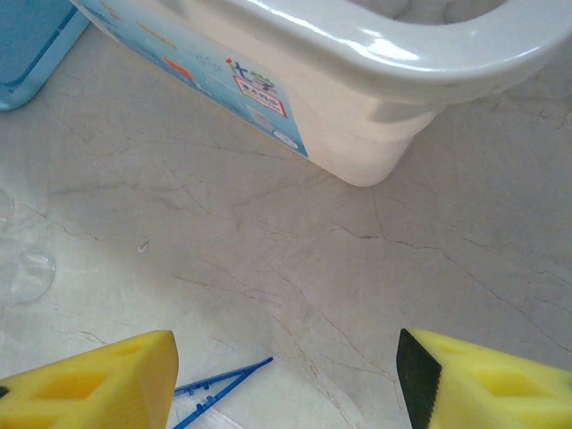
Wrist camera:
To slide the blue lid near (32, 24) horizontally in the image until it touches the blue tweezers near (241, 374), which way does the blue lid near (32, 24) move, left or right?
right
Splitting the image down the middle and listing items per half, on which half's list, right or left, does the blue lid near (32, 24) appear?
left
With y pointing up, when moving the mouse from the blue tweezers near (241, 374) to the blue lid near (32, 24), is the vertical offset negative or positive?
positive
